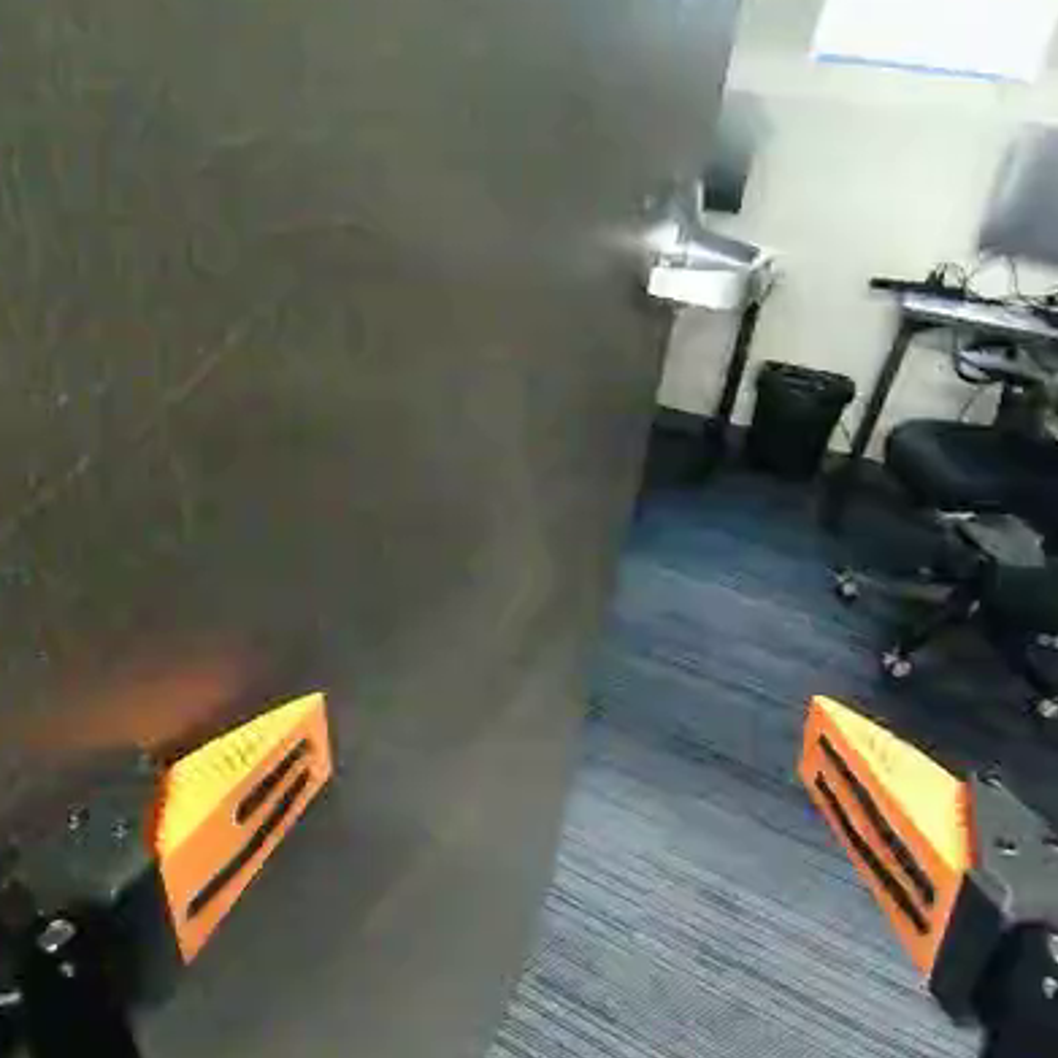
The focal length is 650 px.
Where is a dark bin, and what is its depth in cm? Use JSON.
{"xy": [802, 401], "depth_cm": 249.6}
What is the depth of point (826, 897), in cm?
113.4
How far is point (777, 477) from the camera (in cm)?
265.0
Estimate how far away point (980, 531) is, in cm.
152.9
